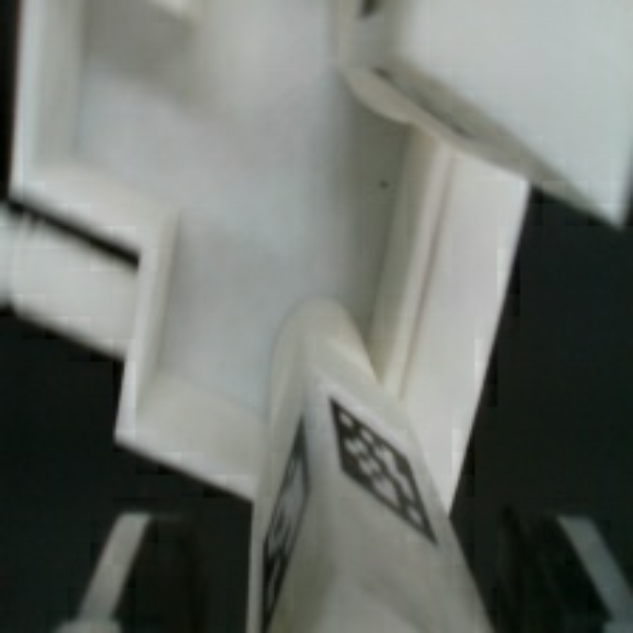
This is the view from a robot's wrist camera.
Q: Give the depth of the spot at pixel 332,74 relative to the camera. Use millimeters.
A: 136
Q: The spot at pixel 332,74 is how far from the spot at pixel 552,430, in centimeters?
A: 10.8
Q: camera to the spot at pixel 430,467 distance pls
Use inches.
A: 5.1
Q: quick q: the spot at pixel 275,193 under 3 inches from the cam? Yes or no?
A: no
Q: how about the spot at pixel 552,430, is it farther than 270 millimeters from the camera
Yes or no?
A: no
